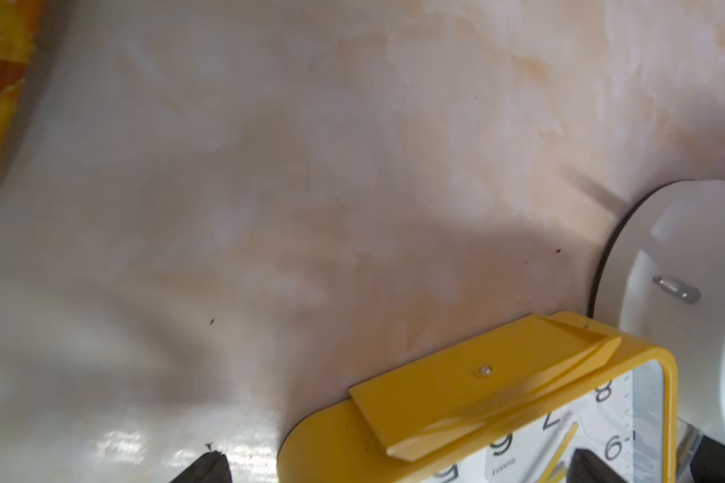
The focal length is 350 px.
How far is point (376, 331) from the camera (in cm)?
12.6
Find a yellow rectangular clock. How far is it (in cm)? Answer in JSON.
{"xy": [425, 472], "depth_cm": 9.3}
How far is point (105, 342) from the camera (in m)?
0.096
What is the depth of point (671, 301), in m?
0.141
